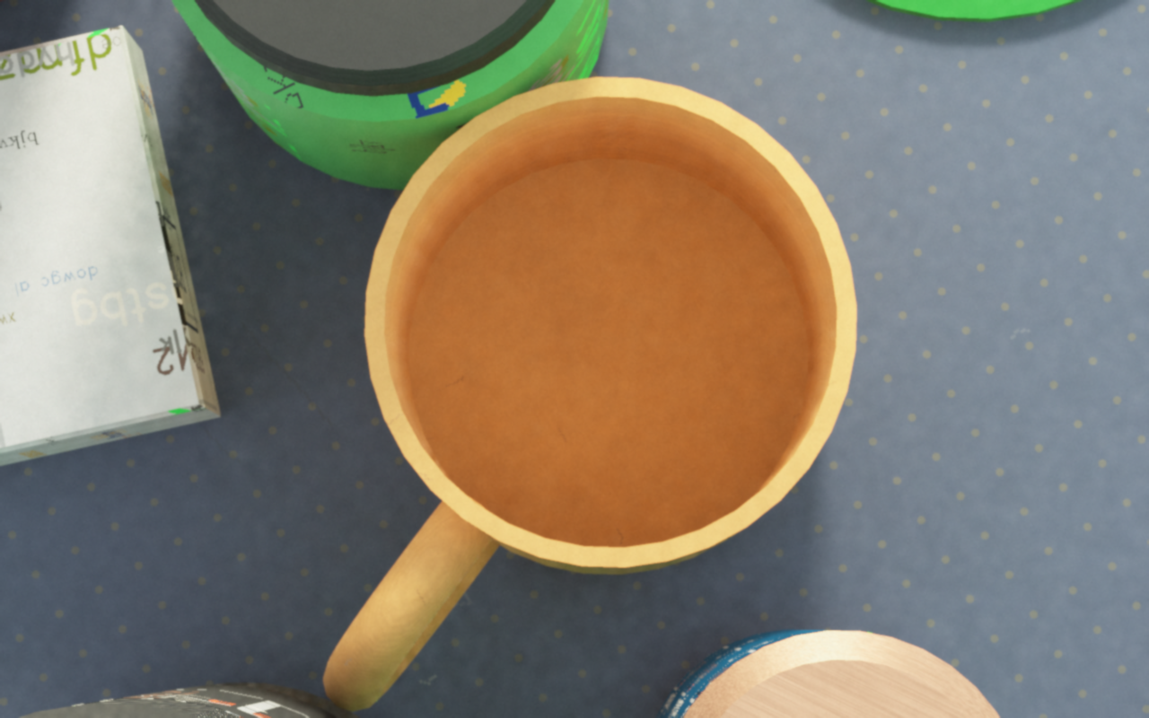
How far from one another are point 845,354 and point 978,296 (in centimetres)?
8.9

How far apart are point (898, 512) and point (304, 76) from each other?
0.526ft

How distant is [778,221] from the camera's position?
24.97 inches

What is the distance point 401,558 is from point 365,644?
0.048ft

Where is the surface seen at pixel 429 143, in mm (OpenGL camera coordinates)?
(-23, 34, -605)

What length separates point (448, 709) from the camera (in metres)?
0.665

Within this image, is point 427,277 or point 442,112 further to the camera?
point 427,277

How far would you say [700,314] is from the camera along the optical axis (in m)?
0.665

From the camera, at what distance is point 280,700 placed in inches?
23.55

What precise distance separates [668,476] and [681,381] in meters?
0.017

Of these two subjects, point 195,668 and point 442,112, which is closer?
point 442,112

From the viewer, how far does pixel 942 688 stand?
1.744 ft

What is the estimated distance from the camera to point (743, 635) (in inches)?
26.19

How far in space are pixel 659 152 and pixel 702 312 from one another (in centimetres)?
3.3

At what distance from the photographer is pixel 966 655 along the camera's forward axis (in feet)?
2.181

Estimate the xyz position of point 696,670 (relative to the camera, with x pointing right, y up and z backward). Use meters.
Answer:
(0.020, -0.052, -0.633)

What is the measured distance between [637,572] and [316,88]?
13.2 centimetres

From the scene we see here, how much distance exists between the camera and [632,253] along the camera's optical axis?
0.666 m

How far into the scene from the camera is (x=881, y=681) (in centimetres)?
53.1

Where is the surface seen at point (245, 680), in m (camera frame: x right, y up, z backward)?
(-0.058, -0.056, -0.665)
